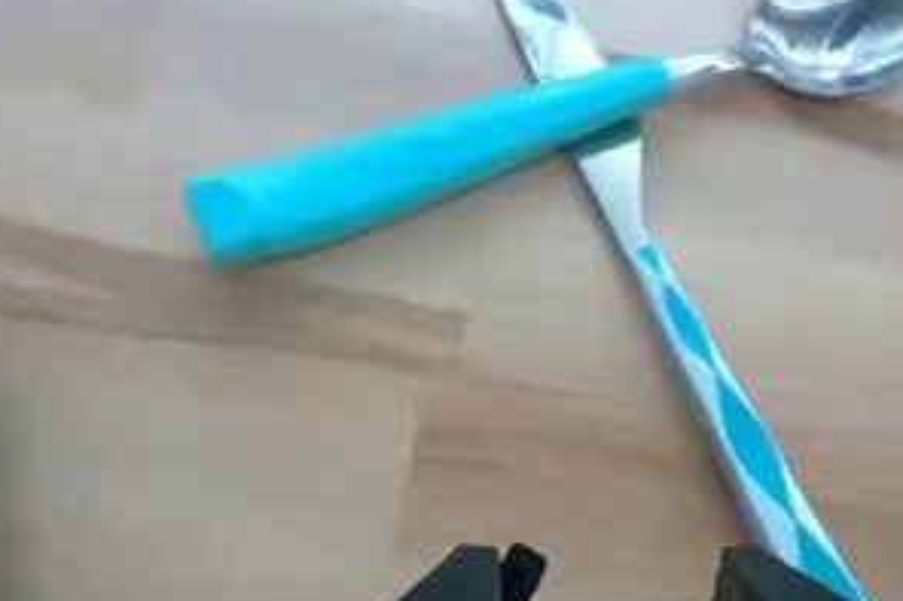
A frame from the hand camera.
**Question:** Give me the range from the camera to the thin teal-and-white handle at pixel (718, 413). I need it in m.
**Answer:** roughly 0.210 metres

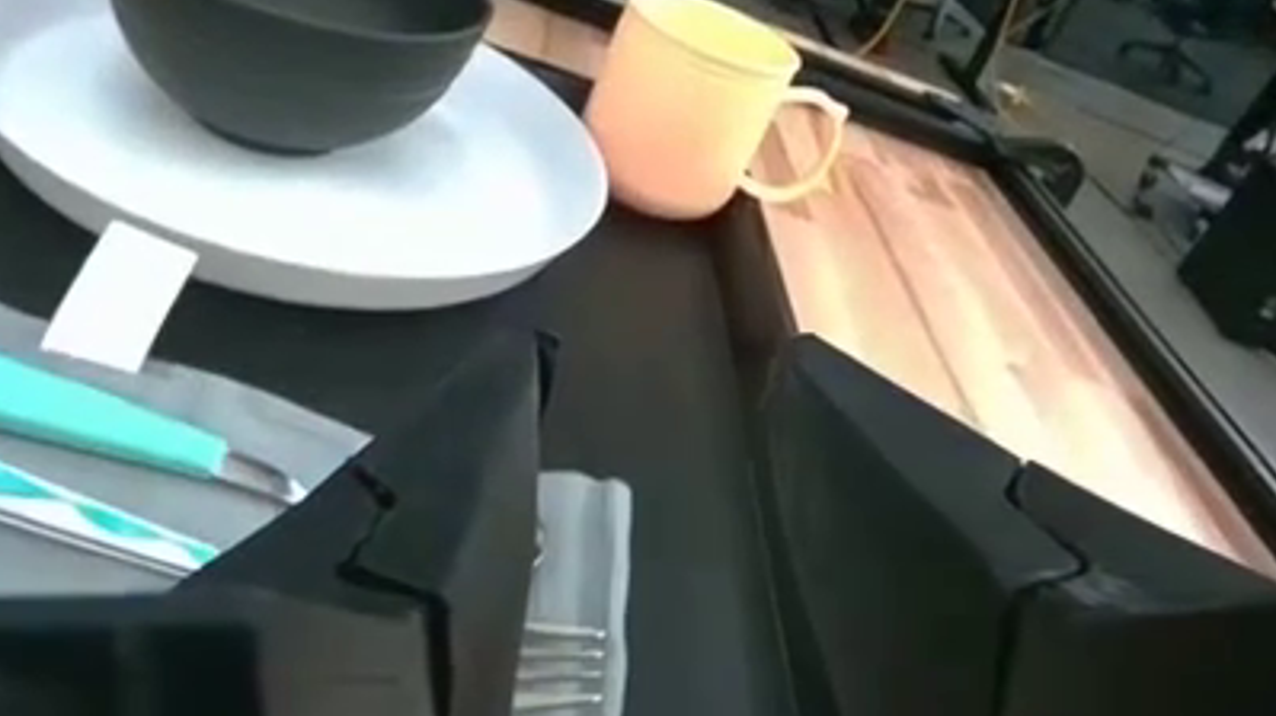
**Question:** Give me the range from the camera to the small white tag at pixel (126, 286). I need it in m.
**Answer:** roughly 0.289 metres

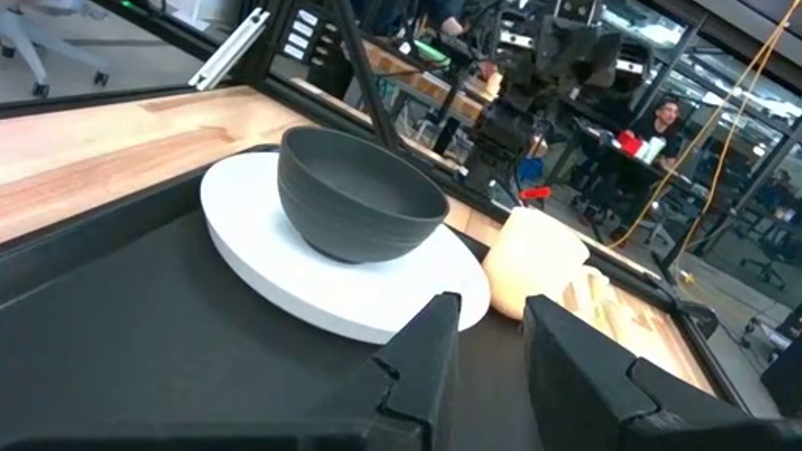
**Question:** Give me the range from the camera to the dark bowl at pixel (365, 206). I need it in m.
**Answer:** roughly 0.368 metres

